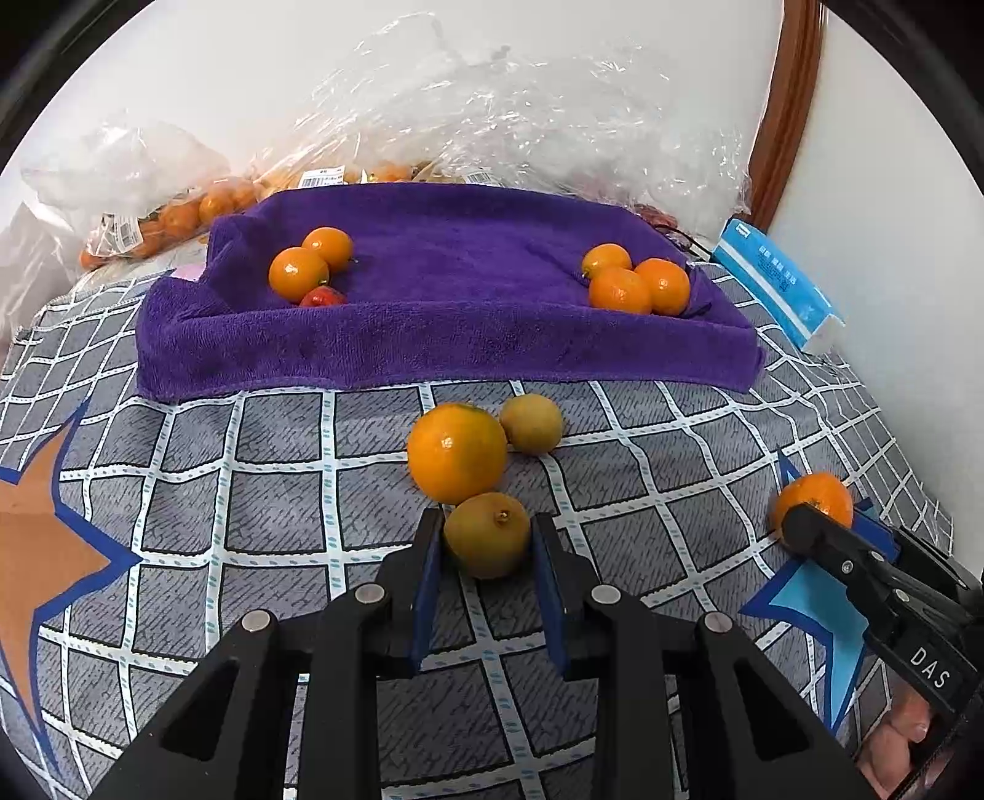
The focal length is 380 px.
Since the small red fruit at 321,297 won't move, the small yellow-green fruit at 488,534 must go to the left in the image to meet it.
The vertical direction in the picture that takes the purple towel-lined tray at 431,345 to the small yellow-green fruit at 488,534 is down.
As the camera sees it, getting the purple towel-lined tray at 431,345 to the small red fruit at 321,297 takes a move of 56 millimetres left, 28 millimetres up and 7 millimetres forward.
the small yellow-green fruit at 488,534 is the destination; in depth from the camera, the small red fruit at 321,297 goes closer
